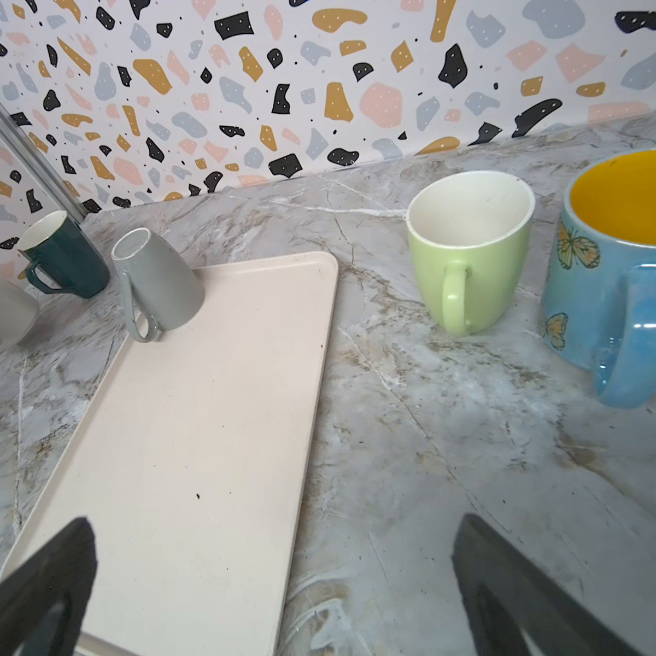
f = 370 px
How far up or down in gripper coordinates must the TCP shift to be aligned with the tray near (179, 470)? The gripper's vertical error to the tray near (179, 470), expressed in its own frame, is 17.5 centimeters down.
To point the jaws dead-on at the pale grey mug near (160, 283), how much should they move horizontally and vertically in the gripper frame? You'd move 13.5 centimeters to the left and 6.0 centimeters down.
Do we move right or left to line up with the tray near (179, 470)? Confirmed: left.
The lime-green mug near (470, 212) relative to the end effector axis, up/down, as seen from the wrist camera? Shift 3.2 centimeters up to line up.
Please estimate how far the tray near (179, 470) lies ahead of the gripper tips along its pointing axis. About 18.5 centimeters.
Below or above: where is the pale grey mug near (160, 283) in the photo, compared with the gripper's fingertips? The pale grey mug near (160, 283) appears above the gripper's fingertips in the photo.
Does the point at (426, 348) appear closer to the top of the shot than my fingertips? Yes.
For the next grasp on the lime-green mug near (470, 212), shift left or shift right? Hmm, right.
